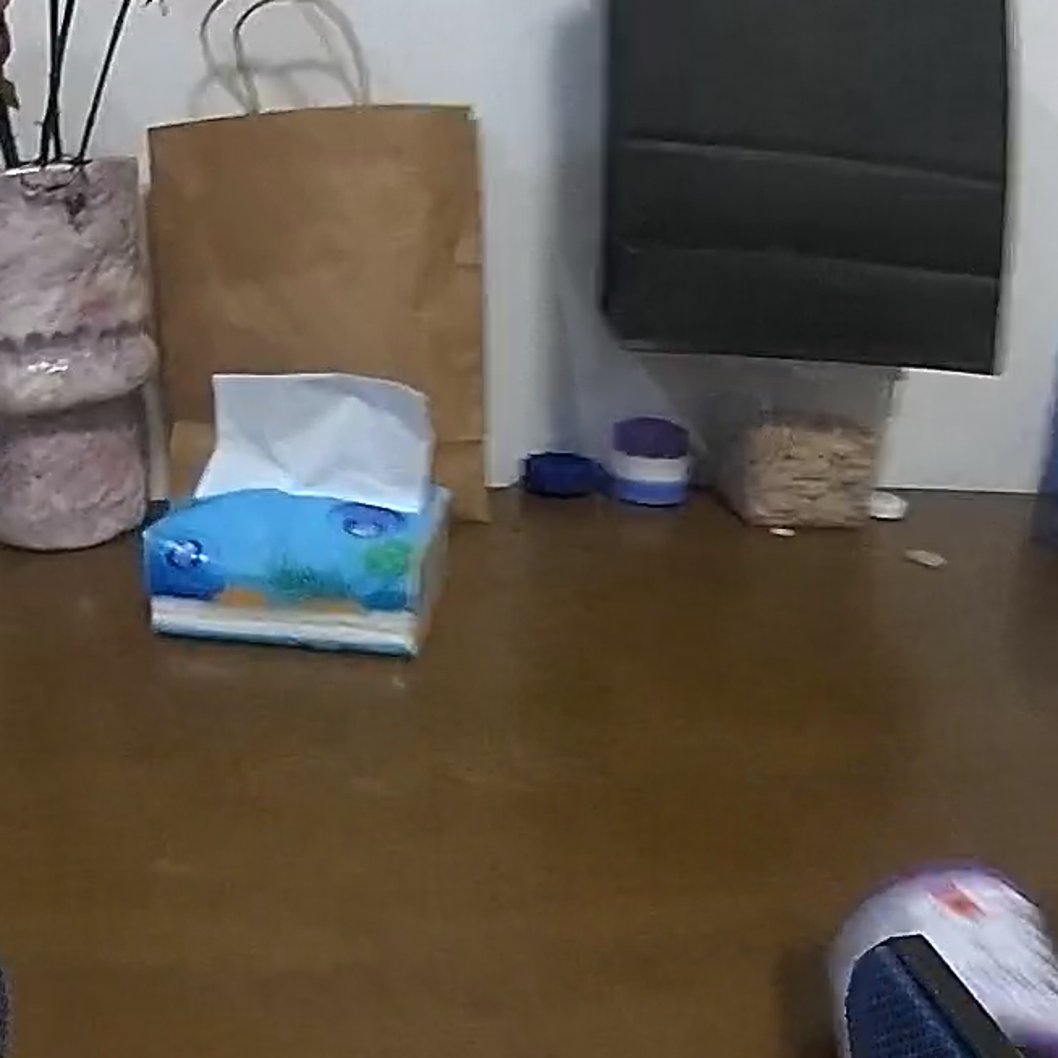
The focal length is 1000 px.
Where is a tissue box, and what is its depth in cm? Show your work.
Pixel: (254, 567)
Opposite edges: (296, 495), (296, 644)
Size in the image = 644 - 495 = 149 px
Physical size ≈ 7.1 cm
Depth = focal length * physical size / size in the image = 1000 * 7.1 / 149 = 47.7 cm
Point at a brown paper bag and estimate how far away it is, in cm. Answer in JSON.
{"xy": [309, 238], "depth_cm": 56.4}
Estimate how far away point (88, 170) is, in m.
0.488
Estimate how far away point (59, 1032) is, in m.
0.265
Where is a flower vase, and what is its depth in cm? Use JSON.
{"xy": [47, 334], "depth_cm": 51.4}
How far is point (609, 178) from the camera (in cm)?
52.4
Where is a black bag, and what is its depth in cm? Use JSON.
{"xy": [812, 41], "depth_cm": 46.0}
